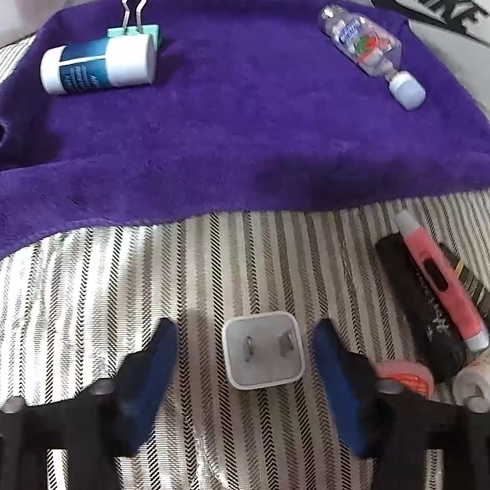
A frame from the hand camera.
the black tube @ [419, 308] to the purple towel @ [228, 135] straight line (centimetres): 13.7
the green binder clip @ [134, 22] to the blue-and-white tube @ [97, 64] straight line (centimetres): 7.2
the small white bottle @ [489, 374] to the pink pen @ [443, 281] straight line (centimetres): 5.1
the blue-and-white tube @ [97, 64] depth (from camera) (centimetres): 15.7
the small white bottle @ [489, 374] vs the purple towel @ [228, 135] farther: purple towel
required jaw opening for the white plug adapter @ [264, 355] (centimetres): 3.3
